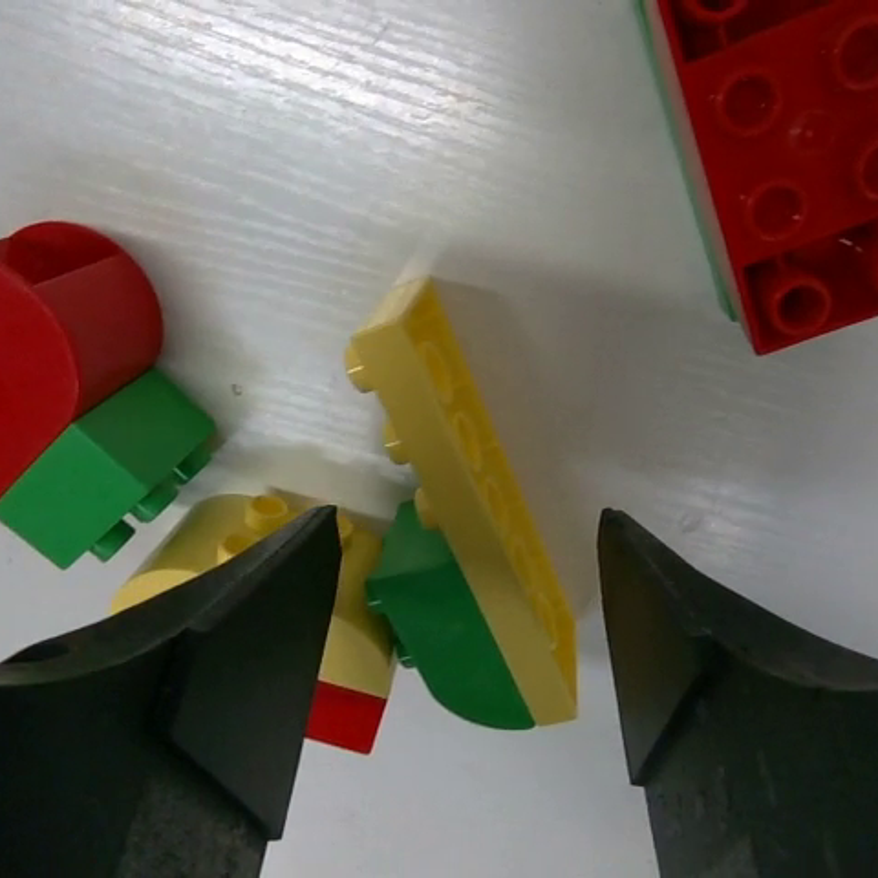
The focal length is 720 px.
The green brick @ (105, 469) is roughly 23 mm across.
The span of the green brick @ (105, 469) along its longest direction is 43 mm.
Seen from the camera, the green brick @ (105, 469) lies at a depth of 137 mm.
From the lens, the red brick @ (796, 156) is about 108 mm away.
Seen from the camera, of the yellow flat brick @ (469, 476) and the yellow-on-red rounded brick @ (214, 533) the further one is the yellow-on-red rounded brick.
